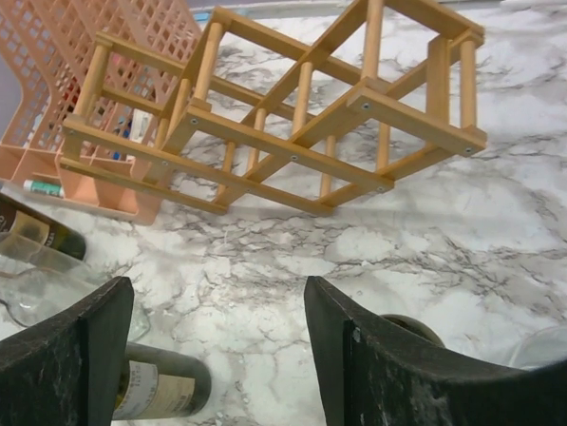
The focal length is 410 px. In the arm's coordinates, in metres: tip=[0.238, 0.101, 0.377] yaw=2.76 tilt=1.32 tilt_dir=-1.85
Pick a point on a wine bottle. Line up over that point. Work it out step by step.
Wine bottle: at (163, 385)
Going straight down, the gripper lands at: (356, 374)
Gap right in the picture ≈ -0.175 m
Gap up in the picture ≈ -0.014 m
Picture right, in the arm's axes = (cos(yaw), sin(yaw)) = (cos(2.76), sin(2.76)) = (-0.928, 0.372)
Picture up, in the arm's axes = (-sin(yaw), cos(yaw)) = (-0.372, -0.928)
Move = gap right × picture right + gap up × picture up = -0.175 × (-0.928, 0.372) + (-0.014) × (-0.372, -0.928) = (0.168, -0.052) m
New position = tip + move = (0.238, 0.101) + (0.168, -0.052) = (0.406, 0.049) m
Length of the move = √(0.168² + (-0.052)²) = 0.176 m
Lined up already (within 0.02 m)? 0.176 ≥ 0.02, so no
